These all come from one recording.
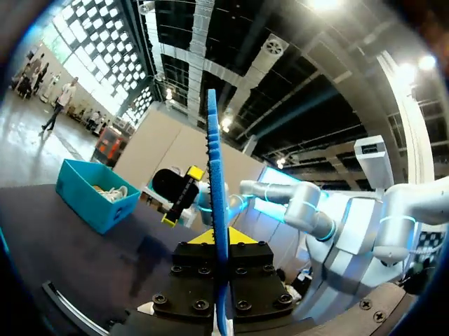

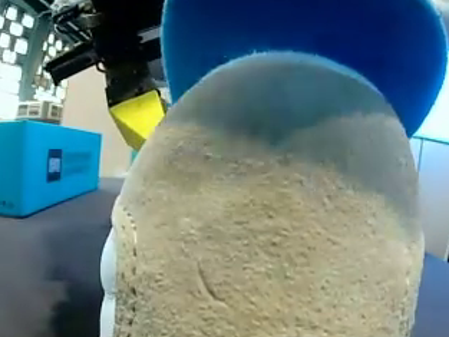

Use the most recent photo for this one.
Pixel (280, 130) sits 6 centimetres from the camera.
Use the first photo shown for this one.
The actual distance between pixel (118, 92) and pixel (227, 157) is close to 628 centimetres.
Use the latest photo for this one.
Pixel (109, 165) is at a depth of 248 centimetres.
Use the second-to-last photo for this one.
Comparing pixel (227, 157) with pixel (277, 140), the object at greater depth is pixel (277, 140).
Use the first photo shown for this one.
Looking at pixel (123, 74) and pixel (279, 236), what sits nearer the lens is pixel (279, 236).
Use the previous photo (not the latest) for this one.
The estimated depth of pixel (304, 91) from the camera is 371 centimetres.
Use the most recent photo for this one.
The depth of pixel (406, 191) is 6 centimetres.
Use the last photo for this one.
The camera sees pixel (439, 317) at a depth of 19 centimetres.
